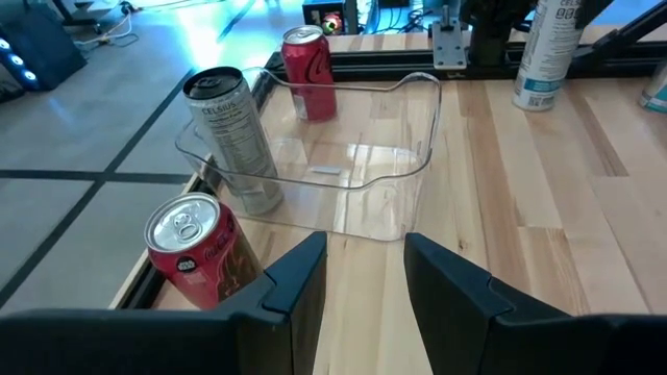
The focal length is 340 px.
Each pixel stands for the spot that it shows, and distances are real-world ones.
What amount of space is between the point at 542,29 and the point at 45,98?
11.084ft

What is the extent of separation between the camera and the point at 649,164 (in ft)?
1.263

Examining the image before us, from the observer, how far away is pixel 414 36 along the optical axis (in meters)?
0.674

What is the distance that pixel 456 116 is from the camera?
19.15 inches

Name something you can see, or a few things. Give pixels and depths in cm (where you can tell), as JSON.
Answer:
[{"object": "red can", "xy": [198, 248], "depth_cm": 22.9}, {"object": "dark grey can", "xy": [233, 132], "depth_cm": 31.3}, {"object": "clear bin", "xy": [344, 156]}]

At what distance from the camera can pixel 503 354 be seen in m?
0.055

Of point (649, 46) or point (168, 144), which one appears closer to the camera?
point (649, 46)

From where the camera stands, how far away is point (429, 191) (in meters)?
0.396

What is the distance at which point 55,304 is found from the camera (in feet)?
4.401

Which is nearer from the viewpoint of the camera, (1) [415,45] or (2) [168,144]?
(1) [415,45]

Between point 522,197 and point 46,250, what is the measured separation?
77.11 inches

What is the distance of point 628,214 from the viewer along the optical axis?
343 mm

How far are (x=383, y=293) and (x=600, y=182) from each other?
280 mm

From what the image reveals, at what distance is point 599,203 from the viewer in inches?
14.04

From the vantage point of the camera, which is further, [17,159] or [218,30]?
[218,30]

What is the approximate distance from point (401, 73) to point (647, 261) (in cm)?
41.0

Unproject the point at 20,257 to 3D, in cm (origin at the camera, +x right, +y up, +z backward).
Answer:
(-145.2, -30.8, -153.1)

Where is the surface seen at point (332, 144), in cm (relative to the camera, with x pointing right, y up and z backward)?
(-0.5, 6.5, -47.6)
